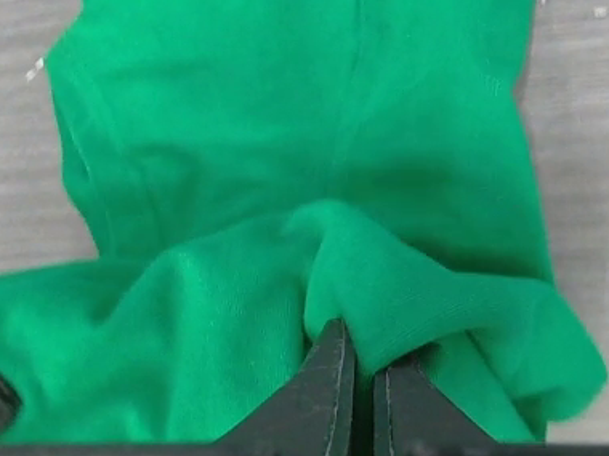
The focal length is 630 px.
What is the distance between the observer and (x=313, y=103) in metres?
0.256

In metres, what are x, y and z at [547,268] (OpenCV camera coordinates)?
(0.085, 0.014, 0.212)

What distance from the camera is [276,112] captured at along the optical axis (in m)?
0.260

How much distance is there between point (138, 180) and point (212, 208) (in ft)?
0.119

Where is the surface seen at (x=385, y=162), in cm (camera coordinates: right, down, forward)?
(3.1, -2.5, 23.8)

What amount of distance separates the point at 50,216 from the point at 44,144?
35 millimetres

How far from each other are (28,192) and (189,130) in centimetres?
10.4

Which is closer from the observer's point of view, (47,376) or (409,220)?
(47,376)

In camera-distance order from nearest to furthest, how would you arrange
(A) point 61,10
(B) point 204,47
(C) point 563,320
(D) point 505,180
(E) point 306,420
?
(E) point 306,420
(C) point 563,320
(D) point 505,180
(B) point 204,47
(A) point 61,10

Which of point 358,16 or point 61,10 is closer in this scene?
point 358,16

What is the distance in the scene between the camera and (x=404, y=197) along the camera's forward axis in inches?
9.13

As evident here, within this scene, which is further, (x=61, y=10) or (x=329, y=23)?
(x=61, y=10)

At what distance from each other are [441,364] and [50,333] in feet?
0.330

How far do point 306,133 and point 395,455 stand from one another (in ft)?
0.632

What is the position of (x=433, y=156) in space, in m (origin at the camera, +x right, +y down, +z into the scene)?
(0.048, -0.027, 0.230)

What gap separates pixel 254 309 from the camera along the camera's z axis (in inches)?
6.19

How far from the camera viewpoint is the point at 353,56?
0.820ft

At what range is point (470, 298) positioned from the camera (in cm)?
13.5

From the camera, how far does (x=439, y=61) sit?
0.233 meters

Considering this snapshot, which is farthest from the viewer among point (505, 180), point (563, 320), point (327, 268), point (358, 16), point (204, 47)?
point (204, 47)

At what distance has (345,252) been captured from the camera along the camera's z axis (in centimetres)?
15.0

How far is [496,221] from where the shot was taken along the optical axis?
21.4cm

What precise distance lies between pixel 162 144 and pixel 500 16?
146 mm
